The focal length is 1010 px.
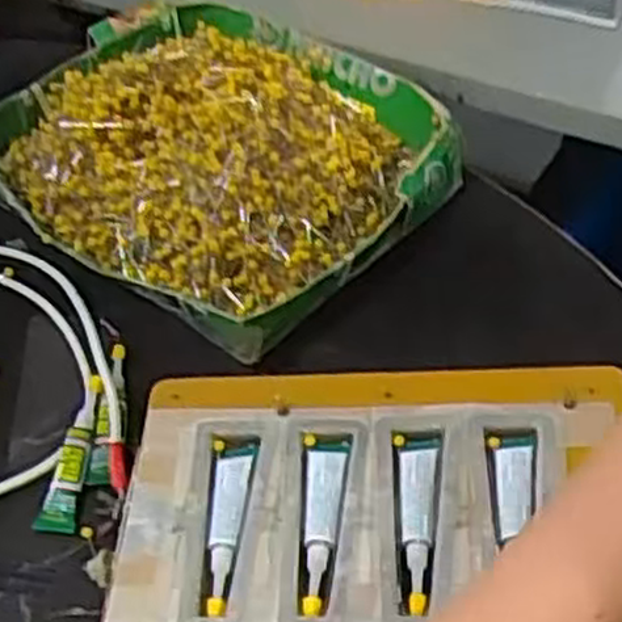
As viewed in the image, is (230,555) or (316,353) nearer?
(230,555)

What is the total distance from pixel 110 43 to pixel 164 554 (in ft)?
1.326

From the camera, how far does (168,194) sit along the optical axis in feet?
1.934

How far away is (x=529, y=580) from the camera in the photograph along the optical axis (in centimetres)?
32.4

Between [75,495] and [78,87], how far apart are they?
280 mm

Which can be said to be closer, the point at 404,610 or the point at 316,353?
the point at 404,610

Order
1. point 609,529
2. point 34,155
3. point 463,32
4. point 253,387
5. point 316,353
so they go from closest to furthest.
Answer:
point 609,529, point 253,387, point 316,353, point 34,155, point 463,32

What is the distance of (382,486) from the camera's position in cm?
44.1

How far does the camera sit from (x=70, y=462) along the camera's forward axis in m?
0.505

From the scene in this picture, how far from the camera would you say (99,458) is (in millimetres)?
503

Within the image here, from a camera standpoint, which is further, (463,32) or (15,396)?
(463,32)

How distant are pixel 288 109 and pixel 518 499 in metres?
0.298

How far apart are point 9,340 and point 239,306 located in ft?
0.430

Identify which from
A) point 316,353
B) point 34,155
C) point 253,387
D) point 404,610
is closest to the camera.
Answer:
point 404,610

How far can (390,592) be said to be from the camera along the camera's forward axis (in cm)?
40.2

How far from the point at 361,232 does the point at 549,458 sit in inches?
8.17

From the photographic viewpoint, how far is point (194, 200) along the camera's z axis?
1.911 feet

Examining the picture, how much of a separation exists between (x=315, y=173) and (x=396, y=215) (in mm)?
56

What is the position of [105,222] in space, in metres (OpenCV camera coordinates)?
(-0.118, -0.050, 0.601)

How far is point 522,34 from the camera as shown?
2.522 ft

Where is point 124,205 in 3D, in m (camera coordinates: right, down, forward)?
(-0.107, -0.060, 0.602)

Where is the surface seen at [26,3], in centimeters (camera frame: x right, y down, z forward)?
(-22.9, -24.7, 87.0)

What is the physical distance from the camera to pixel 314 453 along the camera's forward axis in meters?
0.461
